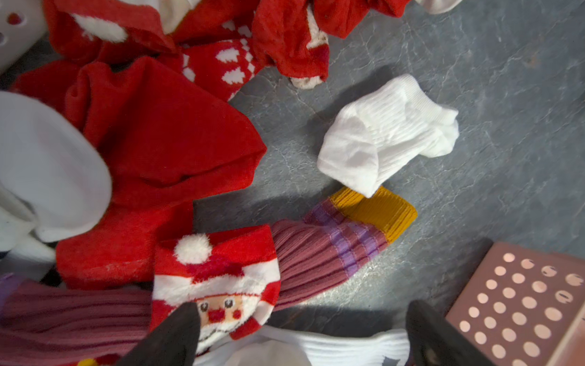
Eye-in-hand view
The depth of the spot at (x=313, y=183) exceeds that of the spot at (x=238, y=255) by 3.9 centimetres.
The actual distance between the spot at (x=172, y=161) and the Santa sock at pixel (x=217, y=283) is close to 7.9 centimetres.
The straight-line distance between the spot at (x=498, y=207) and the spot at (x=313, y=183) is 20.2 centimetres.
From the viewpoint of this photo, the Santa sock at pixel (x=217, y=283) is 15.7 centimetres away.
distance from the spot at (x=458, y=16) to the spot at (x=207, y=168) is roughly 25.4 centimetres
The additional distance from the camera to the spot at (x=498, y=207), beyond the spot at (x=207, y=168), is 8.7 centimetres.
